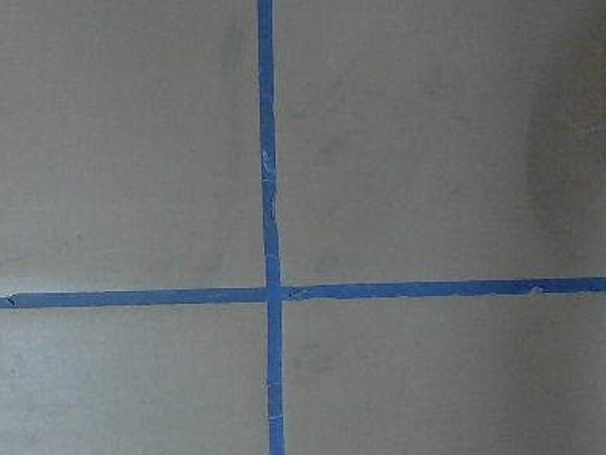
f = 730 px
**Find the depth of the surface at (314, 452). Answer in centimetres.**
Roughly 50 cm

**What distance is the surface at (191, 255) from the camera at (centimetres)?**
Roughly 49 cm

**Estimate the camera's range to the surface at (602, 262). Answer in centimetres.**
Roughly 51 cm

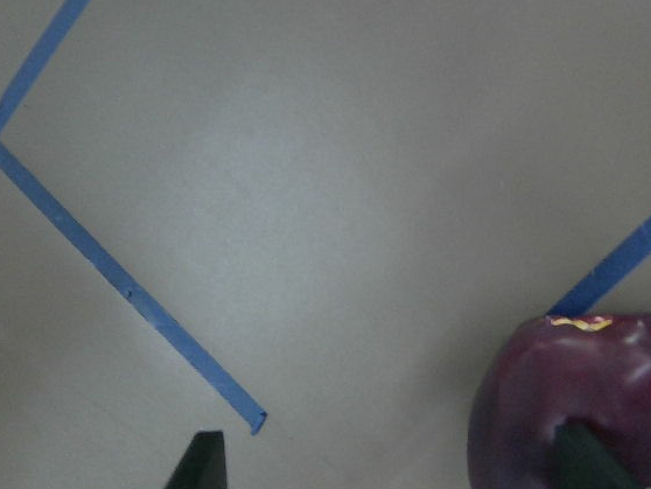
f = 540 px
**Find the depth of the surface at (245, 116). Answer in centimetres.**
Roughly 23 cm

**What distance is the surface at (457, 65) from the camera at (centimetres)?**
Roughly 21 cm

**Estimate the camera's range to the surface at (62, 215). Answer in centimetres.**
Roughly 26 cm

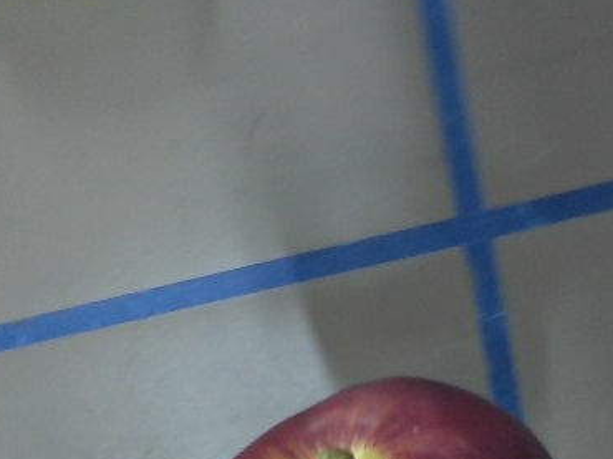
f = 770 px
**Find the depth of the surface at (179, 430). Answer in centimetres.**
Roughly 28 cm

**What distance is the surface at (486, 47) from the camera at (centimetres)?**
Roughly 26 cm

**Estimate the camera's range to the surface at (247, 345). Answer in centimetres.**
Roughly 28 cm

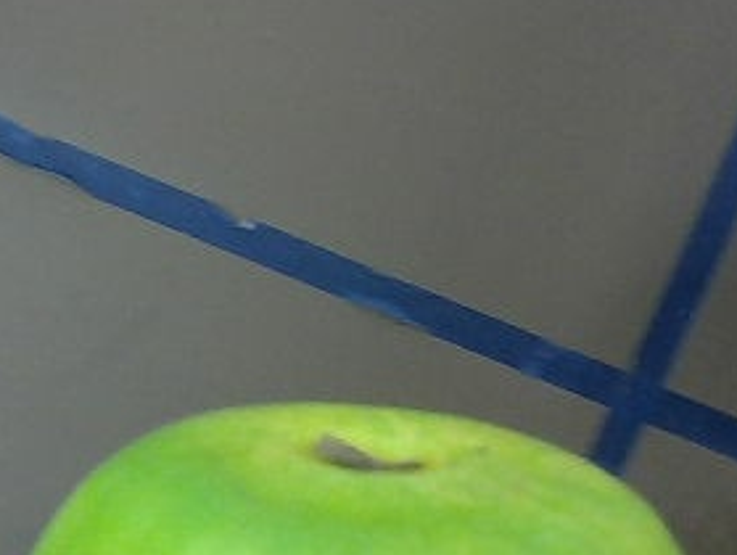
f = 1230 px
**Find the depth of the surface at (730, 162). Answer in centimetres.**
Roughly 31 cm

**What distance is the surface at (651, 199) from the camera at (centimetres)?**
Roughly 31 cm

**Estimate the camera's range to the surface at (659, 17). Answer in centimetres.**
Roughly 30 cm

